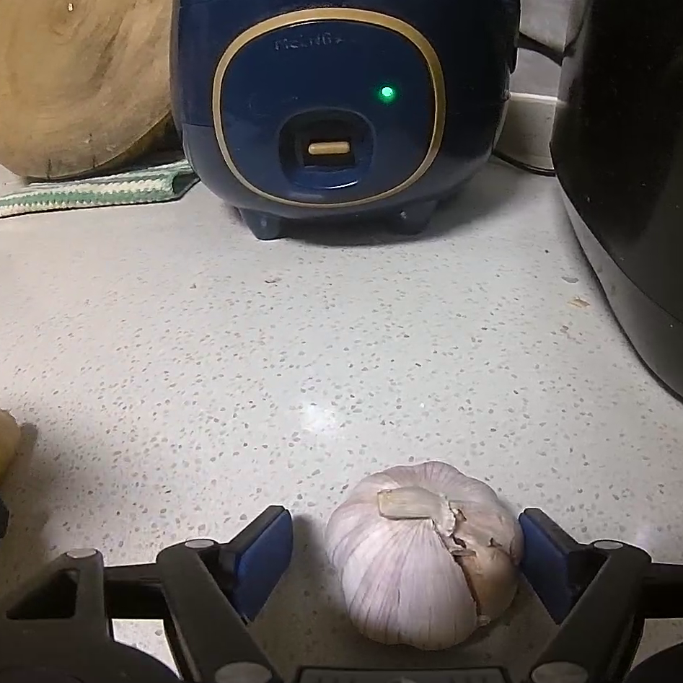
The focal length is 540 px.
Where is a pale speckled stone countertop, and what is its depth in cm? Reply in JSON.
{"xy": [322, 350], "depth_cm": 23.9}
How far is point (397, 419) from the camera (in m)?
0.207
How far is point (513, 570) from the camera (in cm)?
12.5
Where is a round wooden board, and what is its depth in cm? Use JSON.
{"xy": [70, 55], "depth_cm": 36.4}
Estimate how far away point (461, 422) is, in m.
0.206
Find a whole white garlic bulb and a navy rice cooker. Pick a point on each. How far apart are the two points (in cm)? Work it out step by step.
Whole white garlic bulb: pixel (428, 557), depth ≈ 11.7 cm
Navy rice cooker: pixel (336, 84), depth ≈ 22.4 cm
Difference across the image ≈ 18.6 cm
Depth difference = 22.4 - 11.7 = 10.7 cm
Distance = √(difference across the image² + depth difference²) = √(18.6² + 10.7²) = 21.5 cm
